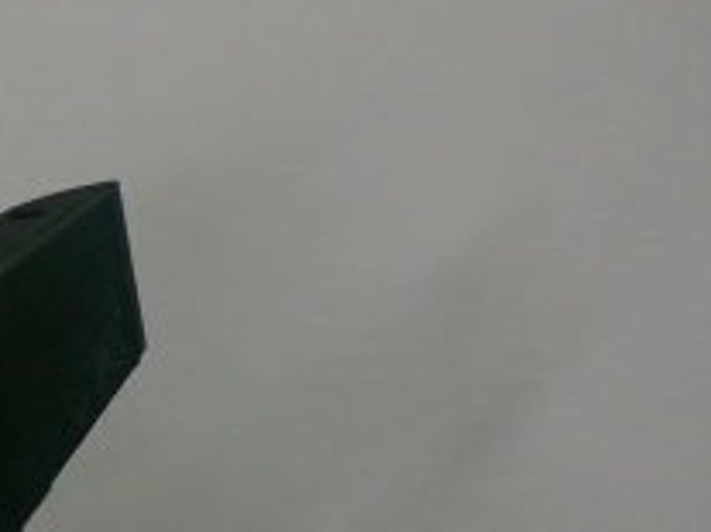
<question>How far is the spot at (307, 18) from me, looking through this camera?</question>
<answer>~11.0 inches</answer>
<question>What is the distance between the camera and the spot at (640, 334)?</question>
<answer>~8.2 inches</answer>
<question>Work out how far the spot at (427, 224) is from the camera's viewpoint.</question>
<answer>~9.0 inches</answer>
<question>Depth estimate for the spot at (224, 296), please.</question>
<answer>~8.6 inches</answer>
